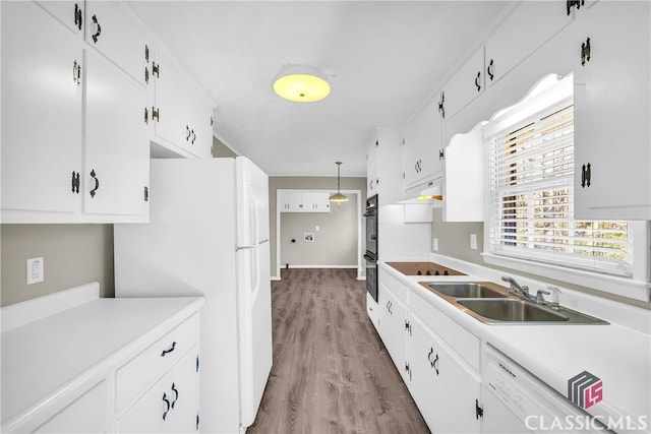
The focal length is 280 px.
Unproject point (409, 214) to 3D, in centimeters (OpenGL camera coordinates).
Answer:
(95, 2, -322)

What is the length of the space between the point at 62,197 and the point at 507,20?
83.7 inches

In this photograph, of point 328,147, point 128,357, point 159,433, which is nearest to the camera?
point 128,357

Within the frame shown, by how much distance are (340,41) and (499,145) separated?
131cm

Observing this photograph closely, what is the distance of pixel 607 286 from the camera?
46.8 inches

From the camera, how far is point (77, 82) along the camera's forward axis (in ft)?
3.79

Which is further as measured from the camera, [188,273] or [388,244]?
[388,244]

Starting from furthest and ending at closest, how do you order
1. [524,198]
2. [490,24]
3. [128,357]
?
[524,198] → [490,24] → [128,357]

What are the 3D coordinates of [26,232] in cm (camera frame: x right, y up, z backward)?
(-133, -7, -127)

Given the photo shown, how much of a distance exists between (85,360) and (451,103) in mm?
2336

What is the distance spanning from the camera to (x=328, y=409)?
2.04 m

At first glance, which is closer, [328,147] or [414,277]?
[414,277]

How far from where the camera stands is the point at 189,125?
218cm

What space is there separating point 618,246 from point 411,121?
2.05 meters

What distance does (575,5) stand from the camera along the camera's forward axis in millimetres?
1023

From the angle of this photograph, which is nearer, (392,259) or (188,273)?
(188,273)

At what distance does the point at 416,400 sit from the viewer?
196 cm

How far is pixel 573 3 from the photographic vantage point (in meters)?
1.03

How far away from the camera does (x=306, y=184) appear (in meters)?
6.84

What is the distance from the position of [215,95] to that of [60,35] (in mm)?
1405

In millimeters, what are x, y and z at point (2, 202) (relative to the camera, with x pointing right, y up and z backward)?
(-1012, 45, -892)

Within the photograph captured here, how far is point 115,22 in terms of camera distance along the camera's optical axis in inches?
54.1

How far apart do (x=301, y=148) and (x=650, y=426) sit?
4.18 m
